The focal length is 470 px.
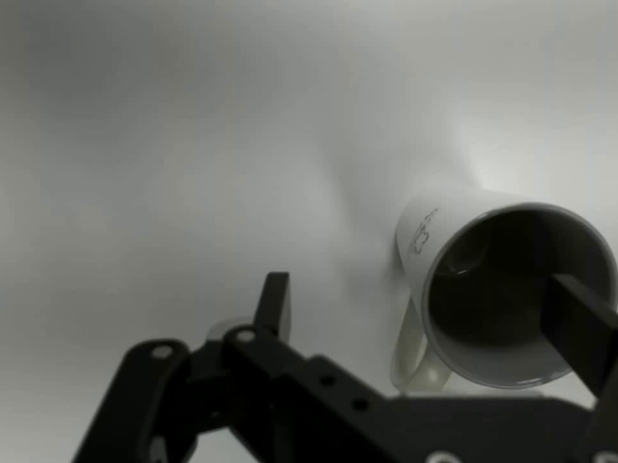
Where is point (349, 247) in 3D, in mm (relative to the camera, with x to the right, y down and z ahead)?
(28, 11, 320)

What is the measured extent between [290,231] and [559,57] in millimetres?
203

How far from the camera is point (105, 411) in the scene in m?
0.092

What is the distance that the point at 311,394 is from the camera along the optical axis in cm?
8.7

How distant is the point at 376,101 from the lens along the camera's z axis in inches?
11.72

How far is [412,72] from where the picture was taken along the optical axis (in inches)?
11.54

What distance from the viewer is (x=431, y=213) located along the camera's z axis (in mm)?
241

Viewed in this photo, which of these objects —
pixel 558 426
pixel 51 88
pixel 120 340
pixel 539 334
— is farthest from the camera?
pixel 120 340

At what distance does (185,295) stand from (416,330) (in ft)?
0.527

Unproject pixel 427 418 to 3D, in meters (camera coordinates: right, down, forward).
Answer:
(0.021, 0.034, 0.084)

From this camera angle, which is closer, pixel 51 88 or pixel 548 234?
pixel 548 234

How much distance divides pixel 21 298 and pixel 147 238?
97 millimetres

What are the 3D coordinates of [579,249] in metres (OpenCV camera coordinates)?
(0.119, 0.008, 0.203)

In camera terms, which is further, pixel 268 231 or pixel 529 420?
pixel 268 231

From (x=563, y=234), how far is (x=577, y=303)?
85 millimetres

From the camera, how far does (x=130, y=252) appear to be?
32.3 centimetres

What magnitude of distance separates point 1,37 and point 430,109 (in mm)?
264

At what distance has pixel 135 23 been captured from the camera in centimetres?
28.9

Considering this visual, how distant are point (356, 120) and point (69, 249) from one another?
20.8cm

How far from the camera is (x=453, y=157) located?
30.5 centimetres

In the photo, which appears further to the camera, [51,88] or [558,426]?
[51,88]

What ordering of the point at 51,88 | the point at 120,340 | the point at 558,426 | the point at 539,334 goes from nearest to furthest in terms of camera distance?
1. the point at 558,426
2. the point at 539,334
3. the point at 51,88
4. the point at 120,340

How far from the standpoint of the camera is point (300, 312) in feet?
1.083
